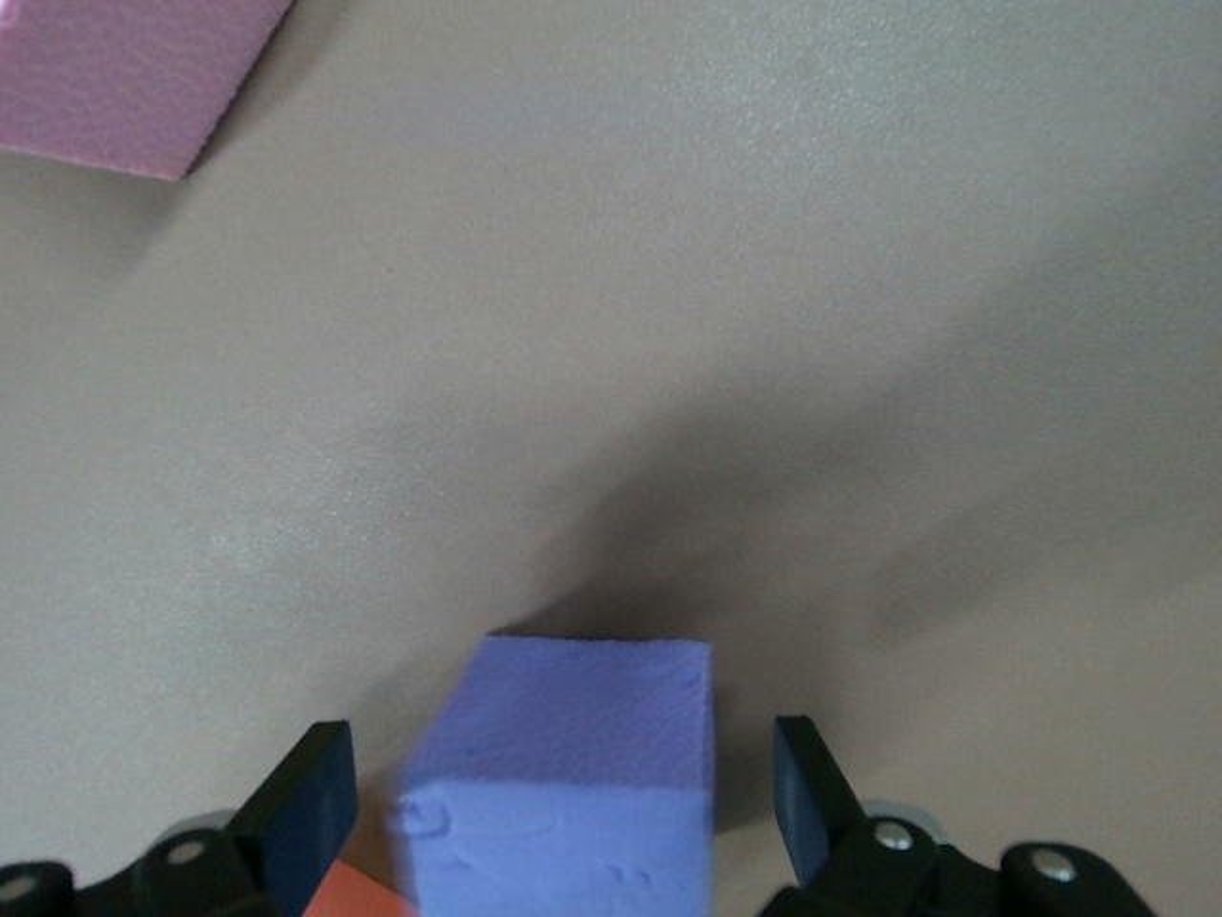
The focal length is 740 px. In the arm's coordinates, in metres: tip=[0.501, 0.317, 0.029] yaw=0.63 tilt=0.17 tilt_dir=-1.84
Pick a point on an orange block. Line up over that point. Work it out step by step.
Orange block: at (358, 887)
Spot straight below the gripper: (567, 730)
Error right in the picture ≈ -0.070 m
Error up in the picture ≈ -0.075 m
Picture right, in the arm's axes = (cos(yaw), sin(yaw)) = (cos(0.63), sin(0.63)) = (0.808, 0.589)
Picture up, in the arm's axes = (-sin(yaw), cos(yaw)) = (-0.589, 0.808)
Move = error right · picture right + error up · picture up = -0.070 · (0.808, 0.589) + (-0.075) · (-0.589, 0.808) = (-0.012, -0.102) m
New position = tip + move = (0.501, 0.317) + (-0.012, -0.102) = (0.489, 0.215) m
Distance to move = √((-0.012)² + (-0.102)²) = 0.103 m
Lined up before the move (within 0.02 m)? 0.103 ≥ 0.02, so no
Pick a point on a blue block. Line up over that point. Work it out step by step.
Blue block: at (558, 793)
Spot straight below the gripper: (567, 730)
Error right in the picture ≈ 0.005 m
Error up in the picture ≈ 0.009 m (measured in the arm's xy plane; from this camera angle, the point appears below the landing spot)
Picture right, in the arm's axes = (cos(yaw), sin(yaw)) = (cos(0.63), sin(0.63)) = (0.808, 0.589)
Picture up, in the arm's axes = (-sin(yaw), cos(yaw)) = (-0.589, 0.808)
Move = error right · picture right + error up · picture up = 0.005 · (0.808, 0.589) + 0.009 · (-0.589, 0.808) = (-0.001, 0.010) m
New position = tip + move = (0.501, 0.317) + (-0.001, 0.010) = (0.500, 0.327) m
Distance to move = √((-0.001)² + 0.010²) = 0.010 m
Lined up before the move (within 0.02 m)? 0.010 < 0.02, so yes
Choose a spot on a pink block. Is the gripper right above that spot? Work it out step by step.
Pink block: at (111, 85)
Spot straight below the gripper: (567, 730)
Error right in the picture ≈ -0.082 m
Error up in the picture ≈ 0.133 m
Picture right, in the arm's axes = (cos(yaw), sin(yaw)) = (cos(0.63), sin(0.63)) = (0.808, 0.589)
Picture up, in the arm's axes = (-sin(yaw), cos(yaw)) = (-0.589, 0.808)
Move = error right · picture right + error up · picture up = -0.082 · (0.808, 0.589) + 0.133 · (-0.589, 0.808) = (-0.145, 0.059) m
New position = tip + move = (0.501, 0.317) + (-0.145, 0.059) = (0.356, 0.376) m
Distance to move = √((-0.145)² + 0.059²) = 0.157 m
Lined up (within 0.02 m)? 0.157 ≥ 0.02, so no
